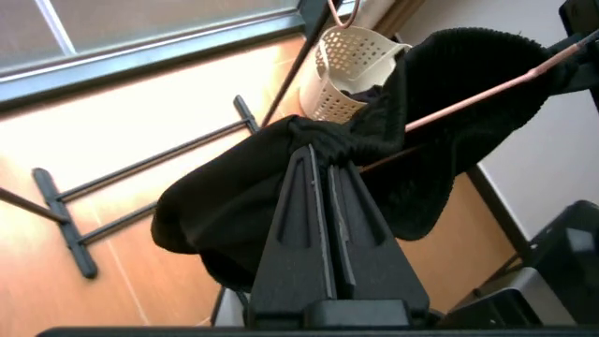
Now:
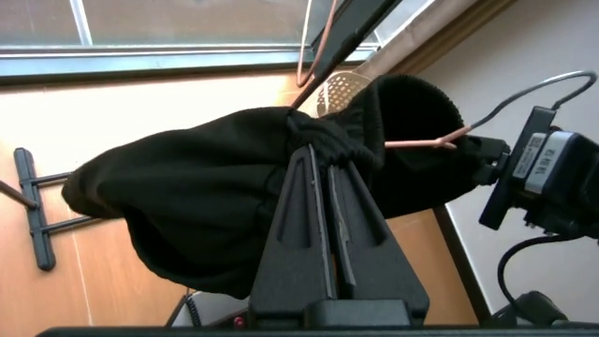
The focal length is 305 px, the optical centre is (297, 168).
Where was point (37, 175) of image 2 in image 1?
[60, 191]
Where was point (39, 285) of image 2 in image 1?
[88, 292]
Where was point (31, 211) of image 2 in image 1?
[63, 225]
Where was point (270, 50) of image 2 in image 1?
[256, 21]
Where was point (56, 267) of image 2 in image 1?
[99, 273]
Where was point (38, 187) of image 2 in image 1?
[64, 202]
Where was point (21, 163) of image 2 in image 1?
[42, 182]
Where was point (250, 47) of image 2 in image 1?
[235, 22]
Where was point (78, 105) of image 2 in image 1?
[80, 116]
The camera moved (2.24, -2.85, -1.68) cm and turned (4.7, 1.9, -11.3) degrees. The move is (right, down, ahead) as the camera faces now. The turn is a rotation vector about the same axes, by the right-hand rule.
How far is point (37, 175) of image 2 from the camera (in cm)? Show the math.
Same point in image 1: (60, 191)
Lens distortion: small
Without the rotation = (60, 191) rotated by (-4.7, -1.9, 11.3) degrees = (40, 168)
Shift in y = 168 - 175 = -7 px, too small to triangulate
Estimated depth ≈ 108.6 cm
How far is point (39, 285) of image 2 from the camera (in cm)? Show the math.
Same point in image 1: (88, 292)
Lens distortion: small
Without the rotation = (88, 292) rotated by (-4.7, -1.9, 11.3) degrees = (41, 278)
Shift in y = 278 - 285 = -7 px, too small to triangulate
Estimated depth ≈ 98.5 cm
